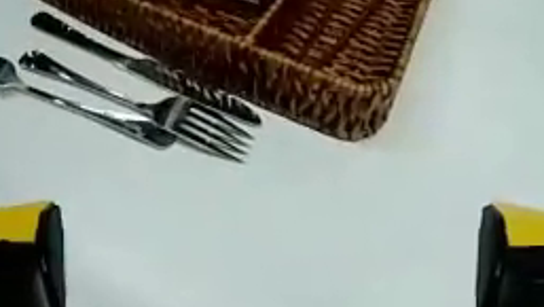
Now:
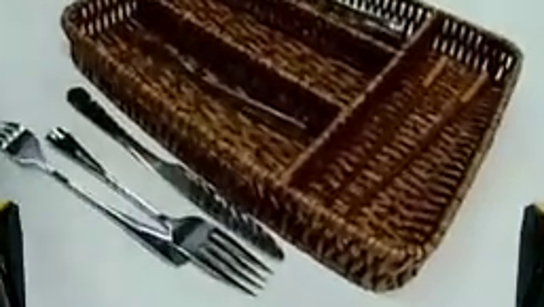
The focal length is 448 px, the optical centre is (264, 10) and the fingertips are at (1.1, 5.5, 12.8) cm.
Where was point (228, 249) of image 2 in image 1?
[207, 120]
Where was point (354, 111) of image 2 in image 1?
out of view
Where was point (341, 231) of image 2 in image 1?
[310, 78]
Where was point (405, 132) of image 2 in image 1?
[351, 0]
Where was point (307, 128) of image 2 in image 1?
[261, 2]
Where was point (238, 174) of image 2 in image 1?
[205, 48]
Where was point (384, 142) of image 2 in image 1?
[333, 11]
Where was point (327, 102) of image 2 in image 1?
out of view
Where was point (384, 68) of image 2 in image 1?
out of view
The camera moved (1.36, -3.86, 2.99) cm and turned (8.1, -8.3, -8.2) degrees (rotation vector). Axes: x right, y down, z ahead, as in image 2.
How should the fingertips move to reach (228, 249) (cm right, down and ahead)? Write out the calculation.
Match in image 1: (207, 120)
Lens distortion: too large to triangulate
Depth by eye ~ 25.5 cm
Right of the camera ~ -2.3 cm
Down from the camera ~ 15.2 cm
Offset = (right, down, depth) - fingertips = (-2.3, 15.2, 25.5) - (1.1, 5.5, 12.8) = (-3.4, 9.7, 12.7) cm
Would closing now pinch that exact spot? no
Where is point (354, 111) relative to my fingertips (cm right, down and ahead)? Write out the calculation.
Match in image 1: out of view, so can't triangulate
Depth by eye ~ 30.7 cm
Right of the camera ~ 6.3 cm
Down from the camera ~ 7.1 cm
Offset = (right, down, depth) - fingertips = (6.3, 7.1, 30.7) - (1.1, 5.5, 12.8) = (5.2, 1.6, 17.9) cm
Would closing now pinch that exact spot? no
